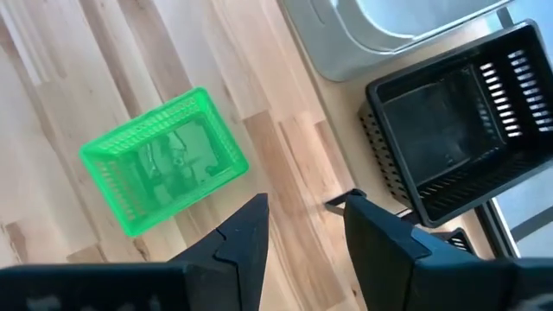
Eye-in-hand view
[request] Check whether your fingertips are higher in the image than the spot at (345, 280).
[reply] Yes.
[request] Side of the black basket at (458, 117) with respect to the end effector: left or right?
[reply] Right.
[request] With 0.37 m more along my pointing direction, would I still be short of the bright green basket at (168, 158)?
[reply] No.
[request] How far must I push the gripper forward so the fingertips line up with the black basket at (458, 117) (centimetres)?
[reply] Approx. 16.4 cm.
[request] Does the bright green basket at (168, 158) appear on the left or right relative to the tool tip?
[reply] Left.
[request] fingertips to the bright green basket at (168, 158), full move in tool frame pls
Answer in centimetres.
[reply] Left: 15.9 cm, down: 7.6 cm and forward: 24.7 cm.
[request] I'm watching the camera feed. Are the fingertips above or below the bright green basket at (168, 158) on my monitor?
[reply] Below.
